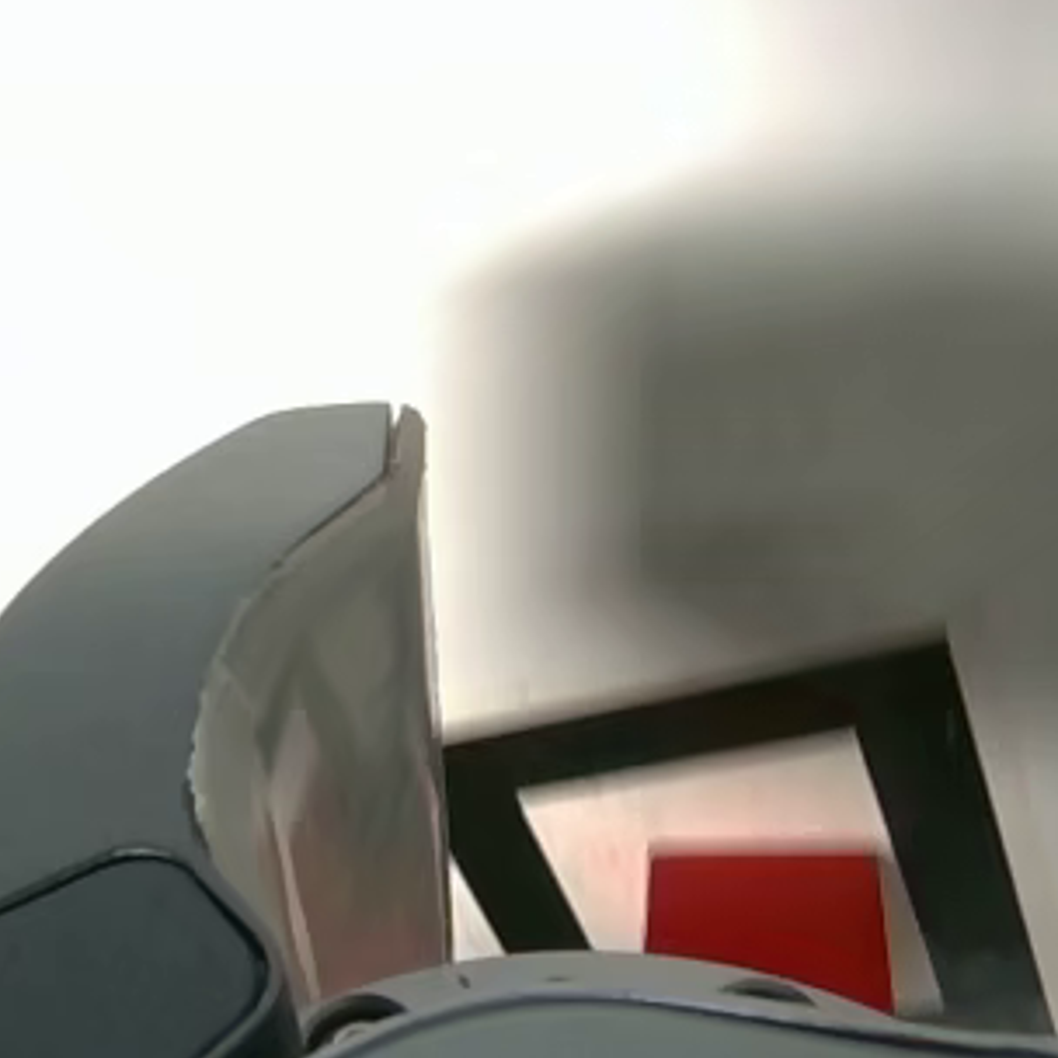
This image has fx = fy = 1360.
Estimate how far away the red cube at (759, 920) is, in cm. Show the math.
Physical size ≈ 4.1 cm
Edges: (649, 915), (885, 927)
Size in the image = √((885 - 649)² + (927 - 915)²) = 236 px
Distance = focal length · physical size / size in the image = 1360 · 4.1 / 236 = 23.6 cm
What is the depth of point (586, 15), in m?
0.172
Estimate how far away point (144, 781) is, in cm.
7.8
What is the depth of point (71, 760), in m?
0.080
